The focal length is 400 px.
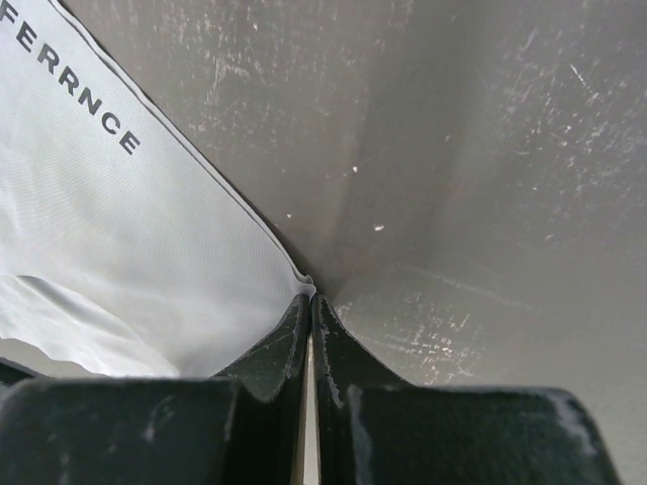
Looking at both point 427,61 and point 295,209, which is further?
point 295,209

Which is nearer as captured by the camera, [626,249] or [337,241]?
[626,249]

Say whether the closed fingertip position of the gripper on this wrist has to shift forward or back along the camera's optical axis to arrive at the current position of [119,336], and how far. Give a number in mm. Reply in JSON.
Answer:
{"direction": "forward", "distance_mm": 62}

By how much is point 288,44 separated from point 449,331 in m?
0.11

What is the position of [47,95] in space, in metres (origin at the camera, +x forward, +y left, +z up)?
(0.136, 0.096, 0.052)

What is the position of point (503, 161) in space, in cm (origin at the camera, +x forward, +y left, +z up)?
(10.3, -4.7, 2.2)

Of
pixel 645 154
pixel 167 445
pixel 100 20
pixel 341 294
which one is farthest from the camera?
pixel 341 294

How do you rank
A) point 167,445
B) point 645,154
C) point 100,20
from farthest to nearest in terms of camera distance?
point 100,20 > point 645,154 > point 167,445

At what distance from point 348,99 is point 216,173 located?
0.05 metres

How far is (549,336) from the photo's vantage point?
129 mm

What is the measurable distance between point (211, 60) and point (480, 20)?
0.232 feet

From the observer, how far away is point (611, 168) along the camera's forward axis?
96 mm

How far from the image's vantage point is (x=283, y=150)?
4.74 inches

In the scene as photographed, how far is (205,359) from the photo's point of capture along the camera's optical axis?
0.654 ft

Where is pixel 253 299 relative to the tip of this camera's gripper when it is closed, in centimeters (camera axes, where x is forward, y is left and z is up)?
(1.2, 2.5, -0.2)

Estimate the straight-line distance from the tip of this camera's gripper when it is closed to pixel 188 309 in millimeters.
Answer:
65

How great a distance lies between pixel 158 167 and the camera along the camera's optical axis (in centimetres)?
13.9

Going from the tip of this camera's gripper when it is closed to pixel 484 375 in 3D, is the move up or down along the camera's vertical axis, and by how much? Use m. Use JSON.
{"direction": "down", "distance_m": 0.028}

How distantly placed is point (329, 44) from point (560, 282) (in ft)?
0.31

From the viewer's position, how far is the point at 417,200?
0.382 ft

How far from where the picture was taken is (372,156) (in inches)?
4.45

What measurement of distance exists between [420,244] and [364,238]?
0.02 metres

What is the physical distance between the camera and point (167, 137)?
131 millimetres

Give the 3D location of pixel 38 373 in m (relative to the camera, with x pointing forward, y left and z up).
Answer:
(0.274, 0.199, -0.089)

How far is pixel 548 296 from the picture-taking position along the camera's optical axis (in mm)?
121

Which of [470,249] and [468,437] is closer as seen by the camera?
[468,437]

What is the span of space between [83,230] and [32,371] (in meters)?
0.17
